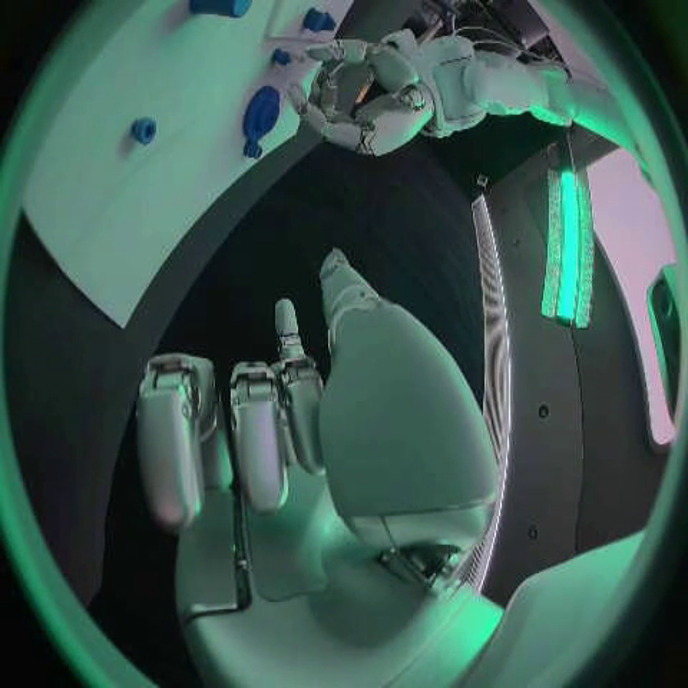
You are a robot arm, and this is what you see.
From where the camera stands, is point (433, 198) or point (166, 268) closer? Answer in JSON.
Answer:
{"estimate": "point (166, 268)"}
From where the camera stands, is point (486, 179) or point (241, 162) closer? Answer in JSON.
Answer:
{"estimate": "point (241, 162)"}
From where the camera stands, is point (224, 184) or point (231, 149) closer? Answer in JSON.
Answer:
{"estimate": "point (231, 149)"}
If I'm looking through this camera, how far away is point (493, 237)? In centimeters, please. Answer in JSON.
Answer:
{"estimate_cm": 158.0}
